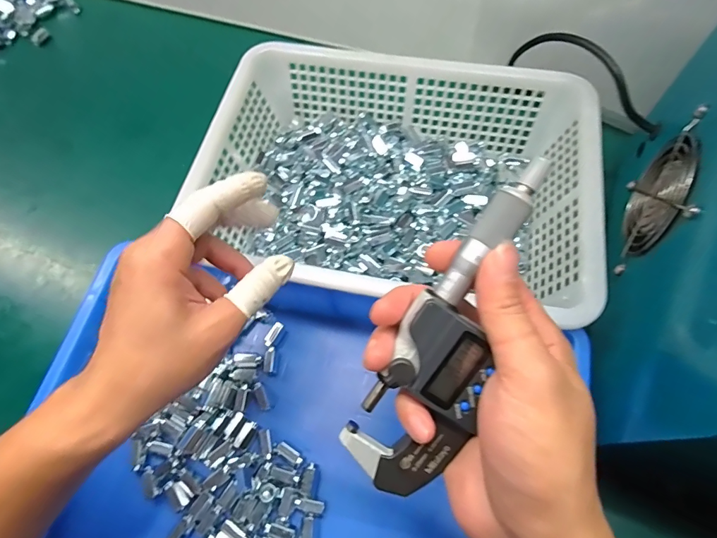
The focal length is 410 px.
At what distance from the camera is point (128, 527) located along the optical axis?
30.0cm

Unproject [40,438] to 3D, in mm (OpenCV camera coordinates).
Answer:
(-154, 82, 201)

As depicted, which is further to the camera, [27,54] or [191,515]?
[27,54]

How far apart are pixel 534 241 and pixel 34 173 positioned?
0.51 metres

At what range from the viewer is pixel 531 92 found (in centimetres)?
37.3

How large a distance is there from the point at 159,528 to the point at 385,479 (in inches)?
7.98

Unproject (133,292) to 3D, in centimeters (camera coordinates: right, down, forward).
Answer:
(-11.1, 1.2, 20.6)

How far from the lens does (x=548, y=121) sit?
382 mm

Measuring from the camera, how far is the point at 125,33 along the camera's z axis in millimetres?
520

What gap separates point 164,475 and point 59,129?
388 mm

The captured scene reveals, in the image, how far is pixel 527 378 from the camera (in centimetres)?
15.4

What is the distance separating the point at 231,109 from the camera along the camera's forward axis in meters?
0.37

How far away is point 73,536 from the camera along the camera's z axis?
297 mm

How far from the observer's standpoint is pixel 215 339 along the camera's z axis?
0.22 metres

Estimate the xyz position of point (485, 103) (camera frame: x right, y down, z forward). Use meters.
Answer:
(0.119, -0.155, 0.389)

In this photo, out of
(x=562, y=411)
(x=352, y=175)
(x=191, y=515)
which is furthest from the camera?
(x=352, y=175)

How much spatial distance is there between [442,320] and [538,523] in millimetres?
80

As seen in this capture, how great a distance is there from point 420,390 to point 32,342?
376 millimetres

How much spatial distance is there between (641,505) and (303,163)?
485 millimetres

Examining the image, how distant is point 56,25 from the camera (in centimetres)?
54.6

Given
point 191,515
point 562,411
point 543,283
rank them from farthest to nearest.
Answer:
point 543,283 > point 191,515 > point 562,411

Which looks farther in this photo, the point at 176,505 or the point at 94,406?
the point at 176,505

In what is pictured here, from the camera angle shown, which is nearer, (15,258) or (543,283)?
(543,283)
